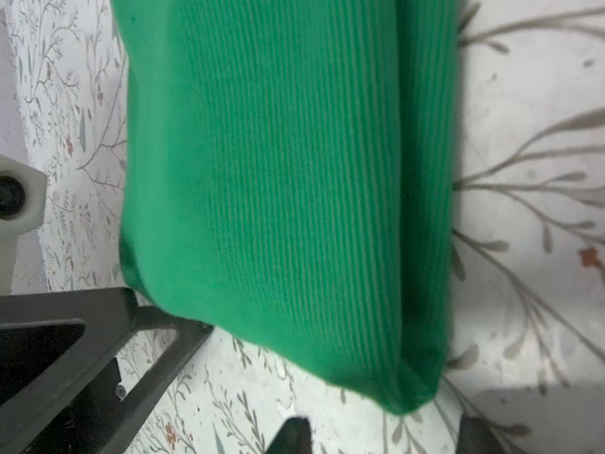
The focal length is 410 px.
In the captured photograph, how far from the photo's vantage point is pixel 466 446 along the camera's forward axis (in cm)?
8.3

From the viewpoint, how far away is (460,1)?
3.11 inches

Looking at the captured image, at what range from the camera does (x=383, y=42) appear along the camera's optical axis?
0.078 meters

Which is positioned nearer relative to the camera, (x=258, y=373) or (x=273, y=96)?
(x=273, y=96)

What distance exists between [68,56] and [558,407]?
382 mm

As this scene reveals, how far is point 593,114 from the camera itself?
2.43 inches

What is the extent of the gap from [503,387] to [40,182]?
23.9 centimetres

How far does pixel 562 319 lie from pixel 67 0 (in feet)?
1.223

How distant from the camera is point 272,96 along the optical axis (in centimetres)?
9.5

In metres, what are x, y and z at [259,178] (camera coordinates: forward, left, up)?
(0.102, 0.009, 0.011)

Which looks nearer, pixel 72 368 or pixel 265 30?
pixel 265 30

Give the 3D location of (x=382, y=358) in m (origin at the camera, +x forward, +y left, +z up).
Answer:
(0.087, -0.017, -0.026)

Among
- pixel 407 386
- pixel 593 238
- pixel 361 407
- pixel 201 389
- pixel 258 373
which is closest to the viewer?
pixel 593 238

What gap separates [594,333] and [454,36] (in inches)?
2.40

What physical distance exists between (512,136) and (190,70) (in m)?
0.081

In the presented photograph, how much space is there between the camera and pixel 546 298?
0.073 meters

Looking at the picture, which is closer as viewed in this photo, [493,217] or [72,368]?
[493,217]

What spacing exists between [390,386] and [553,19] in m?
0.075

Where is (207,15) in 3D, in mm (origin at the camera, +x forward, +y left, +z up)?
(103, 22, 48)

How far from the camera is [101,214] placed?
0.337 metres

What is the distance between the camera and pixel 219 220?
11.3 centimetres

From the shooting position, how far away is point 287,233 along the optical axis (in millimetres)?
98

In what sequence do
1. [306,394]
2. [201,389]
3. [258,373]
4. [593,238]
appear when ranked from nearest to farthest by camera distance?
[593,238] < [306,394] < [258,373] < [201,389]
